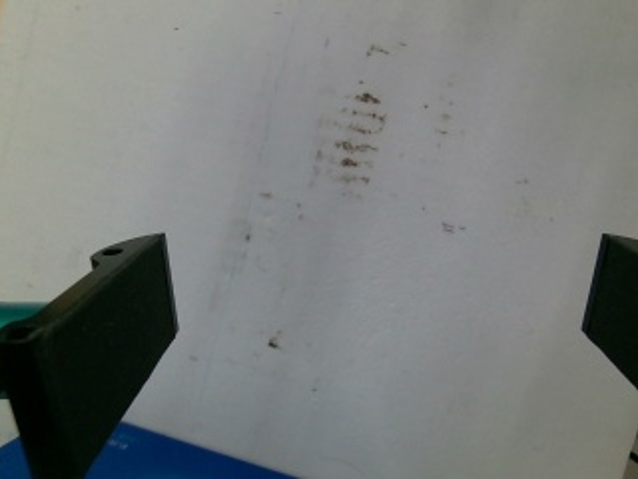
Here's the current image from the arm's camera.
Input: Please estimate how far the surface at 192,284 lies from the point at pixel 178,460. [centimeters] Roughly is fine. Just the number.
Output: 12
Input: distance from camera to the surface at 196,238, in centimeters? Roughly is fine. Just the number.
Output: 30
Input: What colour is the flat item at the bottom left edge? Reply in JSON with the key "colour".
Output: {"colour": "blue"}
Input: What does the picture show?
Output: A white surface with dark brown smudges is seen between two black gripper fingers, with something blue at the bottom left.
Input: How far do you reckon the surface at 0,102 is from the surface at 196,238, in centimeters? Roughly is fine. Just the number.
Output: 17
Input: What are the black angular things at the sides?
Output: They are the fingers of a gripper.
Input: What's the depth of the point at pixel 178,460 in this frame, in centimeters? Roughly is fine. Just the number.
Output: 29
